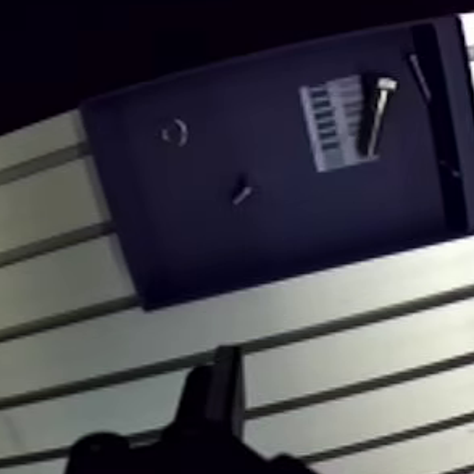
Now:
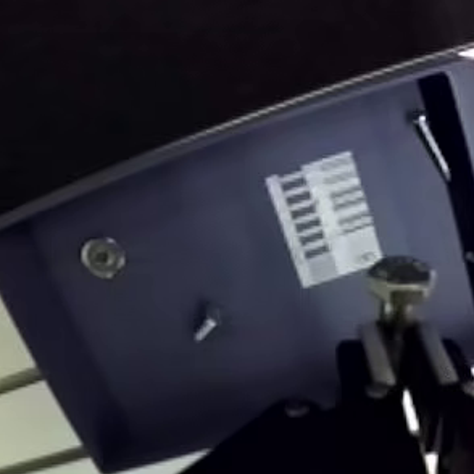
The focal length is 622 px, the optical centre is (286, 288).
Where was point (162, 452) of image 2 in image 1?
[199, 291]
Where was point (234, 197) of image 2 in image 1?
[275, 99]
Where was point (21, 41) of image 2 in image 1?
[43, 6]
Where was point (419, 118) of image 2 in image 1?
[411, 57]
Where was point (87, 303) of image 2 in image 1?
[152, 170]
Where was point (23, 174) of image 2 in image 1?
hidden
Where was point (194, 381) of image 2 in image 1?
[225, 241]
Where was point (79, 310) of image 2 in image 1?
[144, 175]
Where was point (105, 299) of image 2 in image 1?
[167, 167]
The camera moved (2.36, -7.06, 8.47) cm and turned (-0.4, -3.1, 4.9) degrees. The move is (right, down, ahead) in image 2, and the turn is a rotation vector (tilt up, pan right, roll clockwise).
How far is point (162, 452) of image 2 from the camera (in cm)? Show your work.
Match in image 1: (199, 291)
Lens distortion: too large to triangulate
Estimated depth ≈ 27.7 cm
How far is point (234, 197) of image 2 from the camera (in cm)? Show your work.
Match in image 1: (275, 99)
Lens distortion: too large to triangulate
Estimated depth ≈ 24.8 cm
